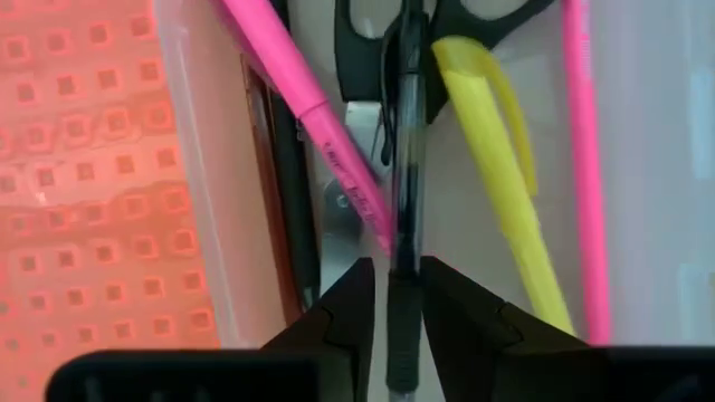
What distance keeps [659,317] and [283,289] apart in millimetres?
132

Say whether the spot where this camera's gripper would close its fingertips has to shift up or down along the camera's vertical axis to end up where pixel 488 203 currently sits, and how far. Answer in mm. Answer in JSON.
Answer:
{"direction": "up", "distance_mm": 19}

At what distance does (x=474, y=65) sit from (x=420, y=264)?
2.33 inches

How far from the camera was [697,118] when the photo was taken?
10.8cm

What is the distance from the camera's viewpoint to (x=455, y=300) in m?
0.076

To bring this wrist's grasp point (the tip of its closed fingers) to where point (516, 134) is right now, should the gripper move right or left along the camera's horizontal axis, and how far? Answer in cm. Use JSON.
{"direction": "right", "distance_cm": 4.0}

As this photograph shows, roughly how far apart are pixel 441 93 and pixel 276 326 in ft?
0.327

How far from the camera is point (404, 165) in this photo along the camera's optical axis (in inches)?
3.91

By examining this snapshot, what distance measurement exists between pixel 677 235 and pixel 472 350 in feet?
0.322

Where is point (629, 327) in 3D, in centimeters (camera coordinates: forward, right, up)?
(12.3, 9.3, -4.2)

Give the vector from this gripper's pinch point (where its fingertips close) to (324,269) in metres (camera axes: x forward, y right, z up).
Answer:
(0.020, -0.023, -0.004)

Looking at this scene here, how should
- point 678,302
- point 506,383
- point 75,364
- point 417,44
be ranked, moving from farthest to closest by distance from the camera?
point 678,302, point 417,44, point 506,383, point 75,364

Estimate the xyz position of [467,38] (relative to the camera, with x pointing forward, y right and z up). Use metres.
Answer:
(0.105, 0.031, 0.048)

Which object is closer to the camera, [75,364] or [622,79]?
[75,364]

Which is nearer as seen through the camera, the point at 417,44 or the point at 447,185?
the point at 417,44

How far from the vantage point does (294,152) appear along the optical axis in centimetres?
12.7

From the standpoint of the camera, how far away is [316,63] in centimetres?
12.9

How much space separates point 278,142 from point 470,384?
94mm

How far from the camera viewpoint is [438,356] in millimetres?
88

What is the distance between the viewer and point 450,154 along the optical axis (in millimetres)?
125

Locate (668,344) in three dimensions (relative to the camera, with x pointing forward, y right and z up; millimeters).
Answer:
(124, 107, -48)

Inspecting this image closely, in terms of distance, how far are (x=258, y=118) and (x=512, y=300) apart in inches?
4.40

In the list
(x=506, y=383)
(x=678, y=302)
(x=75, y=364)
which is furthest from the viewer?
(x=678, y=302)

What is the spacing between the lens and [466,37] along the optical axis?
0.105m

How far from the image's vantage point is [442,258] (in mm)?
131

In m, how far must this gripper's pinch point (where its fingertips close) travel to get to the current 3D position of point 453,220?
0.032

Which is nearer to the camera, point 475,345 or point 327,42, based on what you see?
point 475,345
